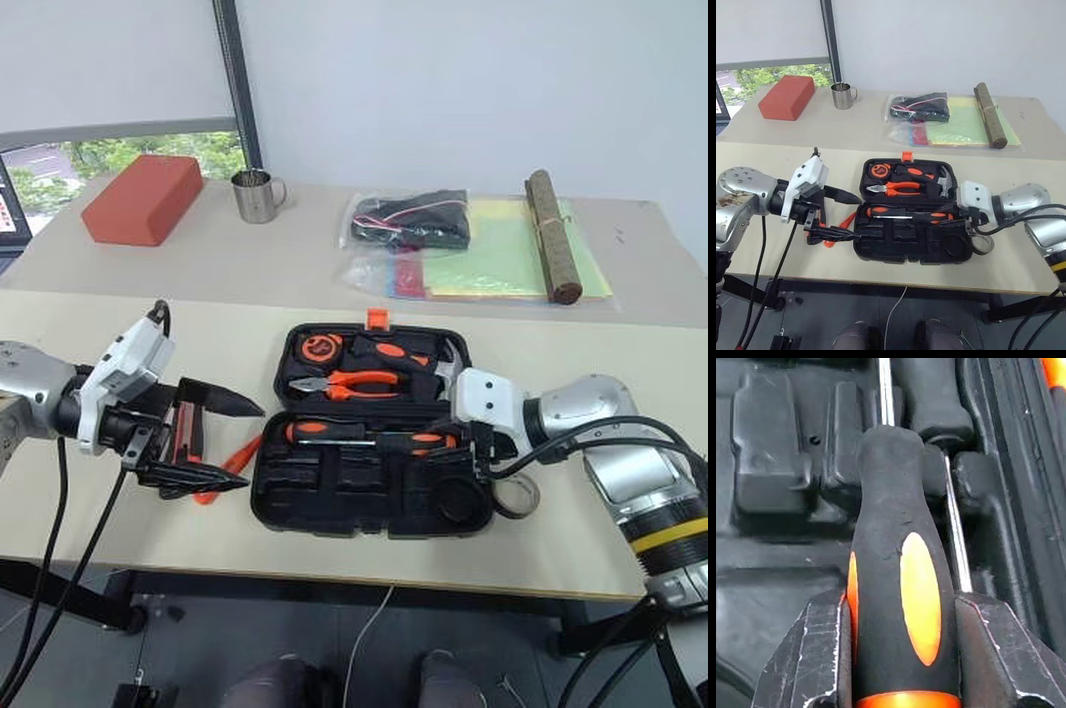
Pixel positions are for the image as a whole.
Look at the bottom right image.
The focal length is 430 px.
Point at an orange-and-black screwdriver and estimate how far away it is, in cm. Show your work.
Pixel: (894, 496)
Endpoints: (853, 542), (939, 537)
Apparent size = √((939 - 853)² + (542 - 537)²) = 86 px
Real size ≈ 1.9 cm
Distance from the camera = focal length · real size / apparent size = 430 · 1.9 / 86 = 9.5 cm
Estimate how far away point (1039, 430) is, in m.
0.144
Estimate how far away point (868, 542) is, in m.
0.091
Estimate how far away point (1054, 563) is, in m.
0.127
